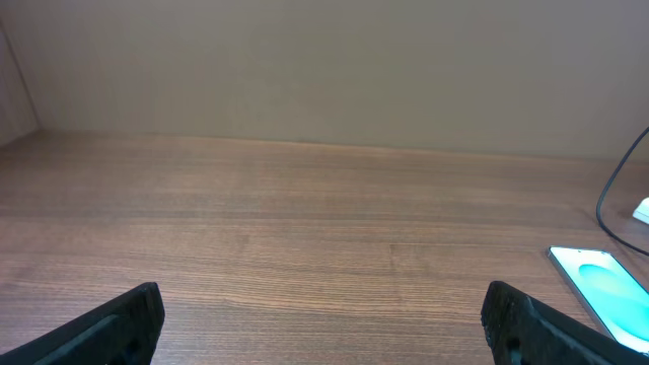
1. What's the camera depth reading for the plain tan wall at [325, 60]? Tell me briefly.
The depth is 560 millimetres.
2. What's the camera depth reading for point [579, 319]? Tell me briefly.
The depth is 306 millimetres.
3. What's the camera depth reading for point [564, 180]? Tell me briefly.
The depth is 557 millimetres.
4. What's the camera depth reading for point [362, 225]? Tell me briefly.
The depth is 416 millimetres.
